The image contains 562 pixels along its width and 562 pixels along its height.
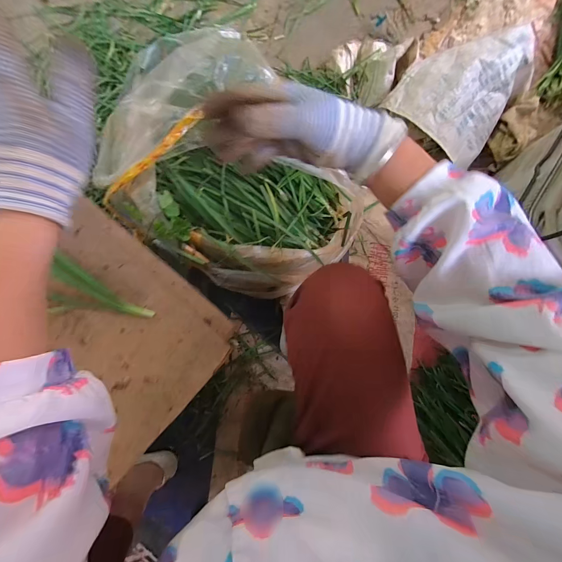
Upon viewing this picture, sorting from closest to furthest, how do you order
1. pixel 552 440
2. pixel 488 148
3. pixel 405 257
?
pixel 552 440
pixel 405 257
pixel 488 148

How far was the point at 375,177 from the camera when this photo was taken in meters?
0.258

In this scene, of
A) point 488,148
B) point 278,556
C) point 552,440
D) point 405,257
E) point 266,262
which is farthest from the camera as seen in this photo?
point 488,148

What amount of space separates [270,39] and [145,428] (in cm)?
112.1

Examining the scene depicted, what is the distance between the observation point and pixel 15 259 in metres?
0.164

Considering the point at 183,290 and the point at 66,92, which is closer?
the point at 66,92

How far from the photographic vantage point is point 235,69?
0.538 metres

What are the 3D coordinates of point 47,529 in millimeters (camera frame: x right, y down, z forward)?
(-137, 145, 158)

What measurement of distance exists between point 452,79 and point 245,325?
0.893m

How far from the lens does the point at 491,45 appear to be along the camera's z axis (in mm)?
779

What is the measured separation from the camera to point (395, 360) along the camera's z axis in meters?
0.316

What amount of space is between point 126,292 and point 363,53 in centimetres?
101.7

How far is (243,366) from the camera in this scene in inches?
30.00

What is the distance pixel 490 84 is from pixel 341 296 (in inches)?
36.82

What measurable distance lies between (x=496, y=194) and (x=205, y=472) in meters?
0.874

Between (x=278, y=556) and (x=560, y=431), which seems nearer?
(x=560, y=431)

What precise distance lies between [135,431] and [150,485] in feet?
1.163

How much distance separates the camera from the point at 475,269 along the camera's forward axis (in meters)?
0.239

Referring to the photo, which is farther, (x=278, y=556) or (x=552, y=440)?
(x=278, y=556)

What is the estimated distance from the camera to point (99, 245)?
0.384m

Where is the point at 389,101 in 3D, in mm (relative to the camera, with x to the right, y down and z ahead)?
(304, -504, 757)

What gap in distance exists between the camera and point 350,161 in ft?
0.858

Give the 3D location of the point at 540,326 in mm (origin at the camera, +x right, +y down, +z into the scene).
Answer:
(191, 34, 198)
